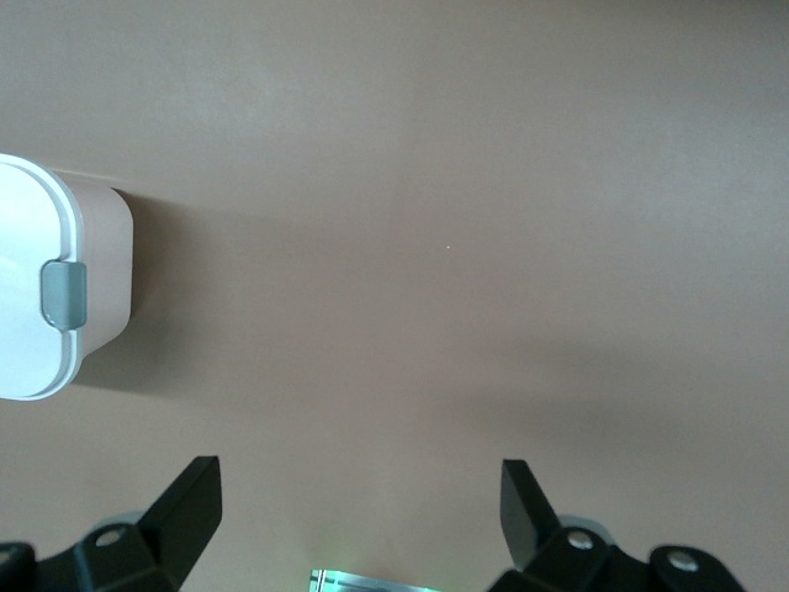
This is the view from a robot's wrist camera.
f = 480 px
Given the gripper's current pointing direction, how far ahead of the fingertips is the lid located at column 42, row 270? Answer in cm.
Around 26.5 centimetres
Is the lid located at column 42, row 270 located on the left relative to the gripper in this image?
Yes
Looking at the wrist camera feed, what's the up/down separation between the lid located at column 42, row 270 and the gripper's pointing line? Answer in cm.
5.4 centimetres up
